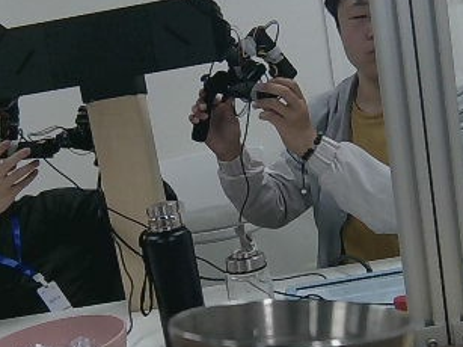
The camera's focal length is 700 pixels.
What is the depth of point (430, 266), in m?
0.64
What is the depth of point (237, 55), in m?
1.27
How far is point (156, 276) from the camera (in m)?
1.03
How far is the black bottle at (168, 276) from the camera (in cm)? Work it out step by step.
True size ≈ 6.9 cm
Edges: (150, 280), (196, 271)
Size in the image = √((196 - 150)² + (280 - 271)²) = 47 px
Distance = focal length · true size / size in the image = 700 · 6.9 / 47 = 102.8 cm
